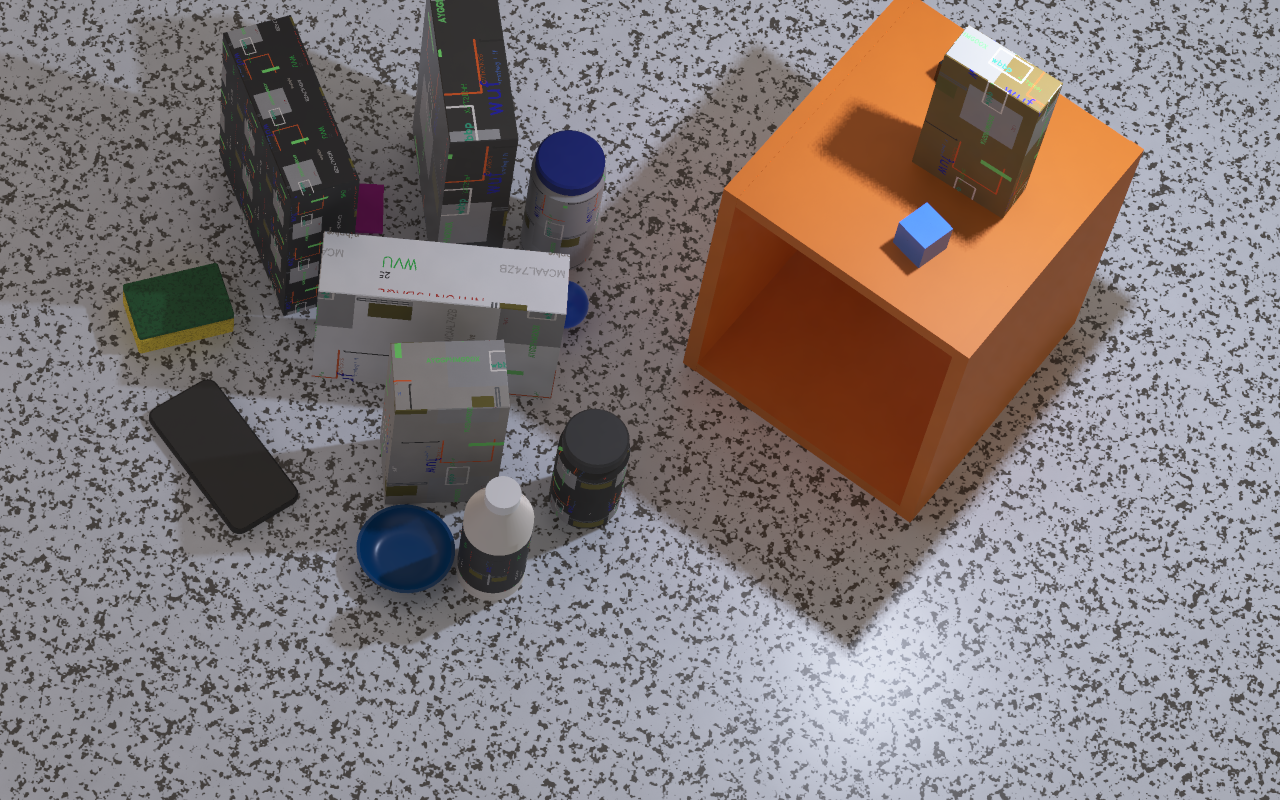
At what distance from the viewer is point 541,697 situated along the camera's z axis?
3507mm

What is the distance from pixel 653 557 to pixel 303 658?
12.49 inches

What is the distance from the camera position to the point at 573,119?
3.787 meters

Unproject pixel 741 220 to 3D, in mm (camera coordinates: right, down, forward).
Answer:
(85, -150, 3476)

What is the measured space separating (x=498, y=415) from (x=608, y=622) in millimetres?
220

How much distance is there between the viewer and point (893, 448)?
11.950 ft

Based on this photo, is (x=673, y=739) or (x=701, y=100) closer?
(x=673, y=739)

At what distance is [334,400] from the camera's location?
3.622 metres

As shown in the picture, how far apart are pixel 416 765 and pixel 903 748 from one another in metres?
0.414

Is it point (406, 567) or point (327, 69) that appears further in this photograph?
point (327, 69)

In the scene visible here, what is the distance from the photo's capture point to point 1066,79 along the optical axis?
3.866 meters

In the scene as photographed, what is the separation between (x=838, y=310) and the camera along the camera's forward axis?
3.704 metres

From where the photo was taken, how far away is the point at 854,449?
3.638 metres

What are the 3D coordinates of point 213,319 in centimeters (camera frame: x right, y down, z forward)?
(-37.1, -7.0, 361.3)

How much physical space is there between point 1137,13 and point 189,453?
1.008 meters

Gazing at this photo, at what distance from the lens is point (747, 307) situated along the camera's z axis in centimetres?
369.5

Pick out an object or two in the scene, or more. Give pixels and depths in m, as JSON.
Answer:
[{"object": "box", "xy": [464, 123], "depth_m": 3.499}]
